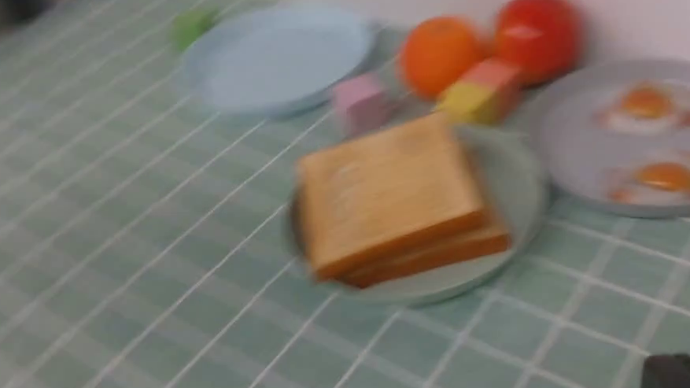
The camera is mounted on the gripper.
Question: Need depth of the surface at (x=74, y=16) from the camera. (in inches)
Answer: About 38.3 in.

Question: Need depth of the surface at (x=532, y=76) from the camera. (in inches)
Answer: About 23.2 in.

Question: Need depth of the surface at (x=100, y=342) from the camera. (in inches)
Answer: About 20.0 in.

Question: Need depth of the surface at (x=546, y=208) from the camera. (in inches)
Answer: About 20.2 in.

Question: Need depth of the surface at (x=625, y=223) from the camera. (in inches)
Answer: About 19.1 in.

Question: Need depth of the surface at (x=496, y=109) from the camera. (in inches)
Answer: About 22.8 in.

